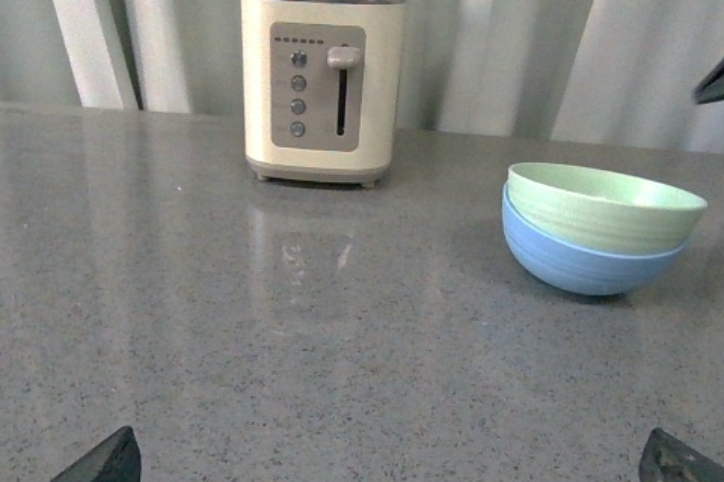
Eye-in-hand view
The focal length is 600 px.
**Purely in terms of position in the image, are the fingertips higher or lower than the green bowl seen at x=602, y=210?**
Lower.

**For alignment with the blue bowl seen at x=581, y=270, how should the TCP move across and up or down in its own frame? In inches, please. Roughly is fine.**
Right: 6 inches and down: 4 inches.

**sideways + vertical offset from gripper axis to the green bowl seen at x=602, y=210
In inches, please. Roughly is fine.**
Right: 7 inches and down: 2 inches.

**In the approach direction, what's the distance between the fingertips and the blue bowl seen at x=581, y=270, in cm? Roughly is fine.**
29 centimetres.

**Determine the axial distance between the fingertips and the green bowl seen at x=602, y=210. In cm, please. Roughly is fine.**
29 centimetres.

